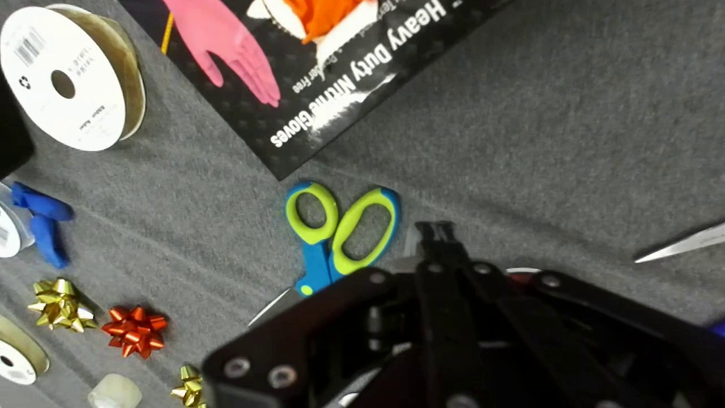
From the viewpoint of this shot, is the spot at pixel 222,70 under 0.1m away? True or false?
False.
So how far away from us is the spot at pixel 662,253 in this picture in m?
0.267m.
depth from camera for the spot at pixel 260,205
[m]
0.327m.
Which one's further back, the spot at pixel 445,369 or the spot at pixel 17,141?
The spot at pixel 17,141.
